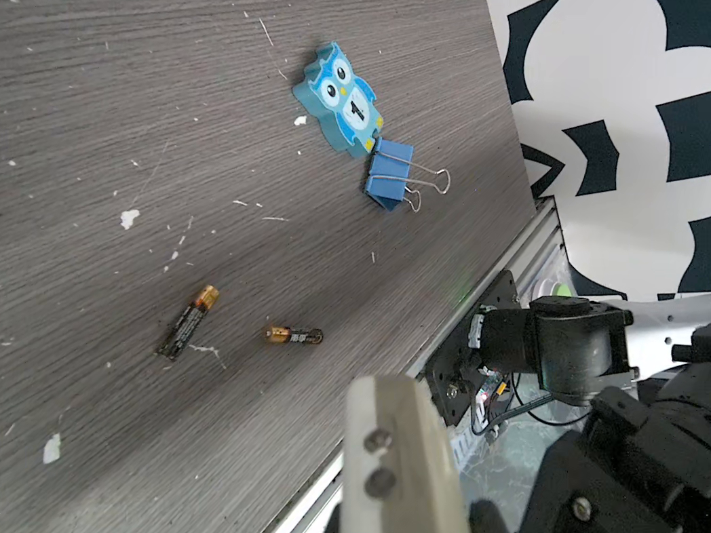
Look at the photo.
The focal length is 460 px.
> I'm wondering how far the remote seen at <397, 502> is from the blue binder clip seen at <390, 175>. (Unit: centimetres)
32.2 cm
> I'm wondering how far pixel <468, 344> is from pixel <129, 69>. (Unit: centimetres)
35.1 cm
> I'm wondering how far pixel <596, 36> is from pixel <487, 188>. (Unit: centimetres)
24.7 cm
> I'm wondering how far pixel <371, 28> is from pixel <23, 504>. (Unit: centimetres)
37.9 cm
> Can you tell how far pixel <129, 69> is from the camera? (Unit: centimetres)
25.6 cm
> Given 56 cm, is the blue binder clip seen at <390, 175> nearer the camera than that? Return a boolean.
true
